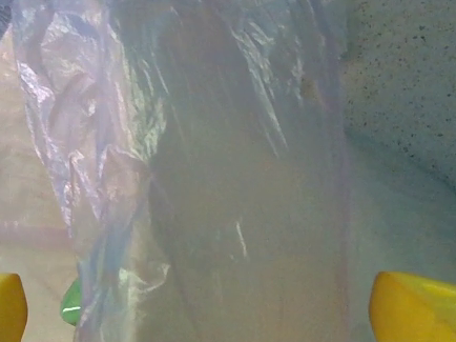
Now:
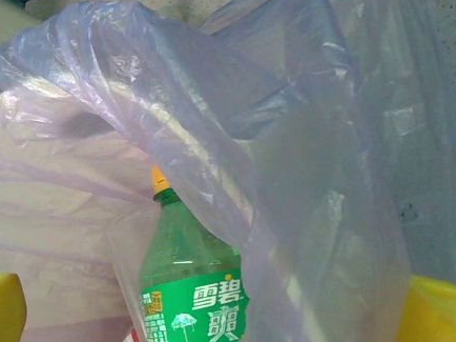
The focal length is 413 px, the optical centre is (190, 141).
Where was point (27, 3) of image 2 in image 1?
out of view
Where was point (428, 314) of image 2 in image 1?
on the gripper
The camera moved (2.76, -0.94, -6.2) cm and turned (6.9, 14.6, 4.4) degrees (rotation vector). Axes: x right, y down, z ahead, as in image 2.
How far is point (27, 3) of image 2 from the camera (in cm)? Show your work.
In image 1: out of view, so can't triangulate
Depth ~ 88.4 cm
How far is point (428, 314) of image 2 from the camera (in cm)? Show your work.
In image 1: it moves with the camera, so can't triangulate
Depth ~ 7.3 cm
